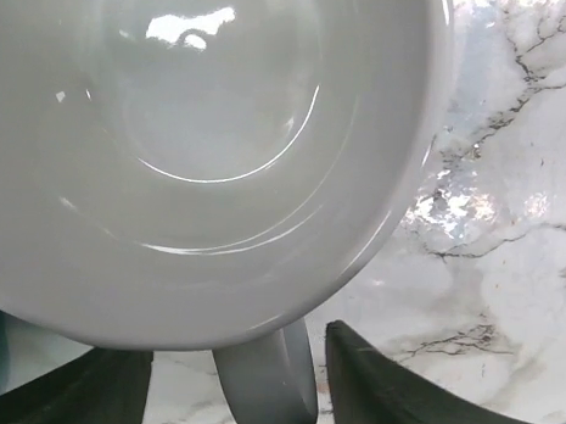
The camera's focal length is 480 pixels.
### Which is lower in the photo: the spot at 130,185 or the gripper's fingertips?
The gripper's fingertips are lower in the photo.

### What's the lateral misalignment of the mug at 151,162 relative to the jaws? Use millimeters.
Looks like 26 mm left.

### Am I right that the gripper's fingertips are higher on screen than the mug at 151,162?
No.

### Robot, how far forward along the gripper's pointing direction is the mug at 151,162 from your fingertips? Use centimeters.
Roughly 3.8 cm.

